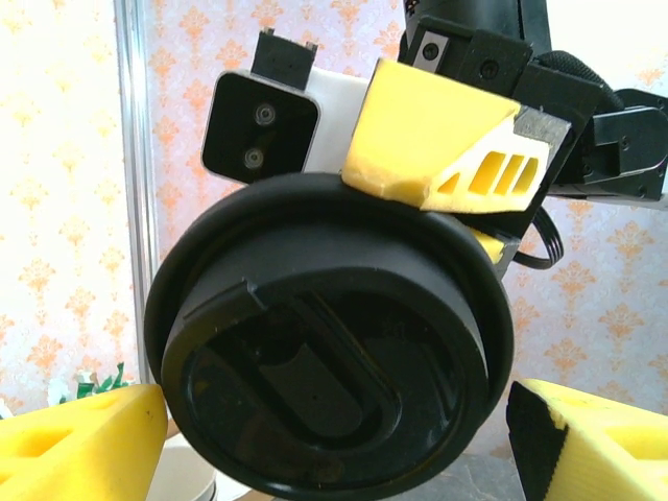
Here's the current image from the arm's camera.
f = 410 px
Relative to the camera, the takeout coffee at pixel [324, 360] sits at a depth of 7.9 cm.
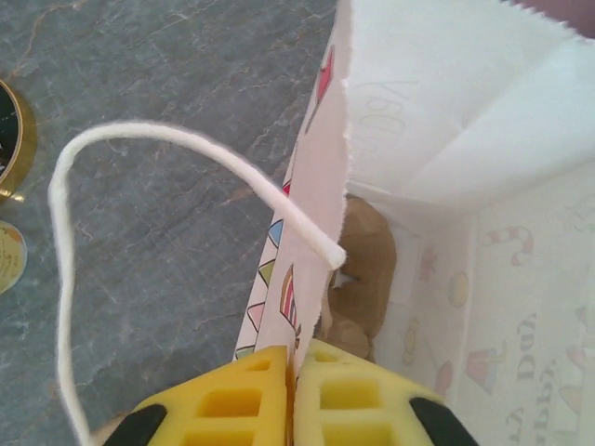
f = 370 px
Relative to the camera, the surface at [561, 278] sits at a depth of 15.2 cm.
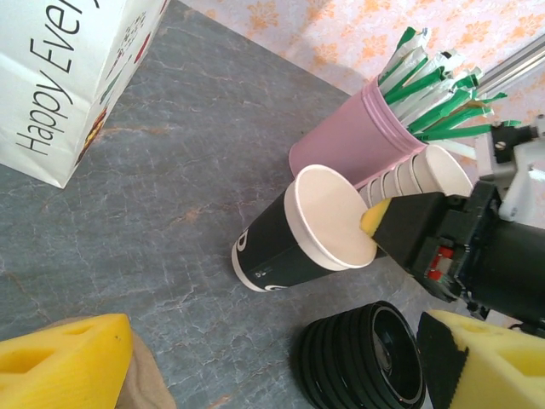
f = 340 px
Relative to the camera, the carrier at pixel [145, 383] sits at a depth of 18.1 cm.
